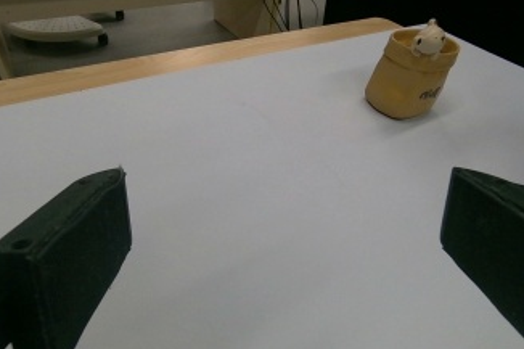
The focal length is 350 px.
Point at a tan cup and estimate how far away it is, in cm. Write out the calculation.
Location: (404, 87)
Edge pixels: (381, 58), (442, 88)
Span in the image = √((442 - 381)² + (88 - 58)²) = 68 px
True span ≈ 7.2 cm
Depth = focal length × true span / span in the image = 350 × 7.2 / 68 = 37.1 cm
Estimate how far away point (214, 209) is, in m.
0.28
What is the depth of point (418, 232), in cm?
27.3
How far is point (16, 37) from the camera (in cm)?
178.4
